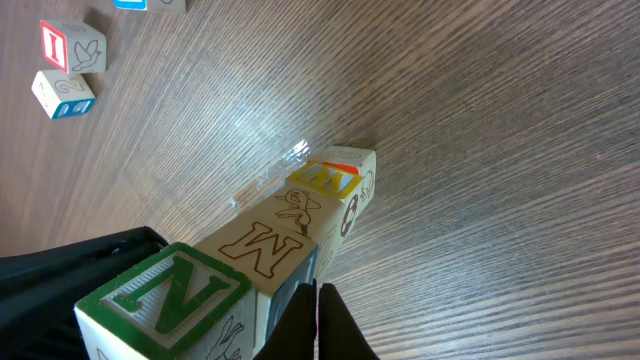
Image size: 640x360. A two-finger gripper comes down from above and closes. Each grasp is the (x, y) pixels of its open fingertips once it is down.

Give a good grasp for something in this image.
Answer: [[62, 8], [110, 85]]

